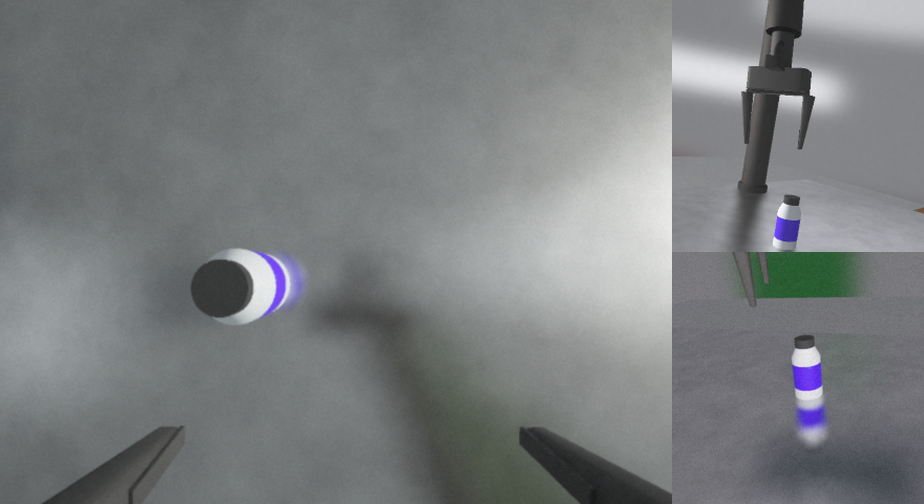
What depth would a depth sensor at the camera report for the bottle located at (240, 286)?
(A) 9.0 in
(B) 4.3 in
A
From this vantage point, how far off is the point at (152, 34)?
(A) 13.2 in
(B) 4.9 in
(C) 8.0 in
A
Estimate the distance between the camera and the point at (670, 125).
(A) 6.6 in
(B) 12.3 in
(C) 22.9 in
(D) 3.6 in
B
